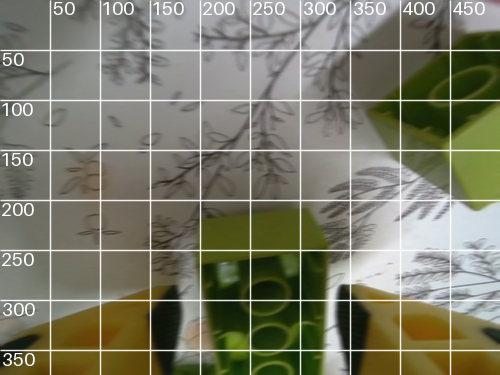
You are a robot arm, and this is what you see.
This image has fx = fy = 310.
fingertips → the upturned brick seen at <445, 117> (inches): 2.7
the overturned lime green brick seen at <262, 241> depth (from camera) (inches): 3.0
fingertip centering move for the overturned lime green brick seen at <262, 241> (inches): right: 0.0, up: 1.1
